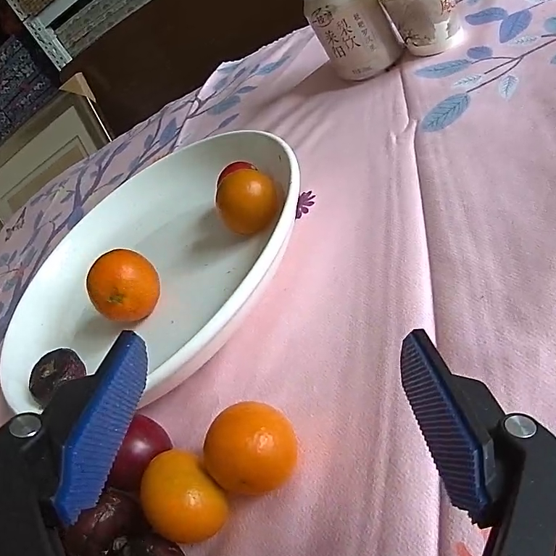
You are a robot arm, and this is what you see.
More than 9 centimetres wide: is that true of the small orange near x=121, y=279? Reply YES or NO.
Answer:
NO
